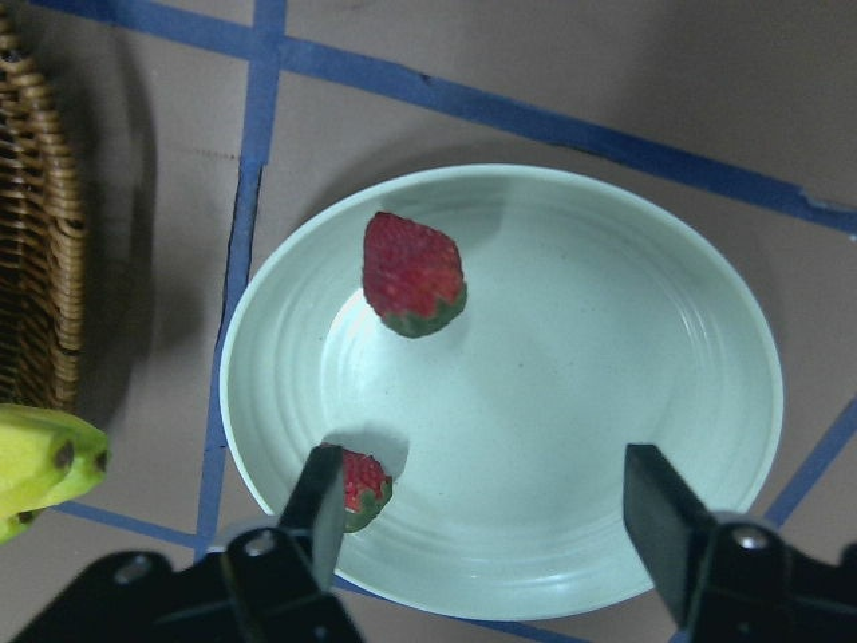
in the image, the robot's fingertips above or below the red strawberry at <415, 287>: Below
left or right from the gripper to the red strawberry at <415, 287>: Left
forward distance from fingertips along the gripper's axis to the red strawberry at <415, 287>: 1.5 in
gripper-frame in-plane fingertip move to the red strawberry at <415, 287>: Left 0.8 in, up 1.6 in
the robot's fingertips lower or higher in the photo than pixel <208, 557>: Higher
